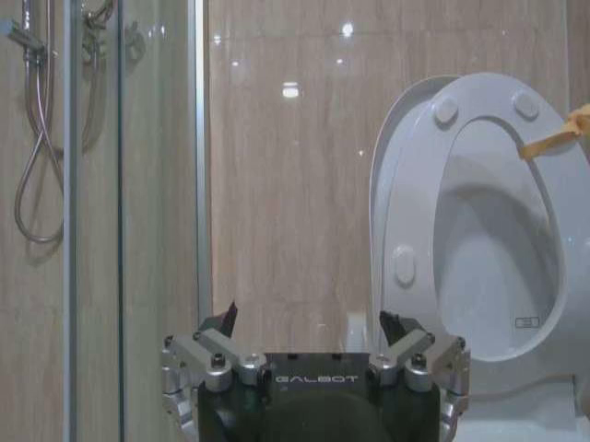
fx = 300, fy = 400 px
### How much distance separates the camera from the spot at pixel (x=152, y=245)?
Approximately 56.8 cm

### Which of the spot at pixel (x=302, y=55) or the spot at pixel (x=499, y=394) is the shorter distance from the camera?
The spot at pixel (x=499, y=394)

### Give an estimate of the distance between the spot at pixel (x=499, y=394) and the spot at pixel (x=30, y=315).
Approximately 108.6 cm

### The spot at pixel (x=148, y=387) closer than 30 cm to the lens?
No

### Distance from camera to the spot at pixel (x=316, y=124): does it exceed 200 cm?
No

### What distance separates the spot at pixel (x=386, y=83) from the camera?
Approximately 87.7 cm

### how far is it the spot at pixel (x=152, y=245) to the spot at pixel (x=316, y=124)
Approximately 51.4 cm

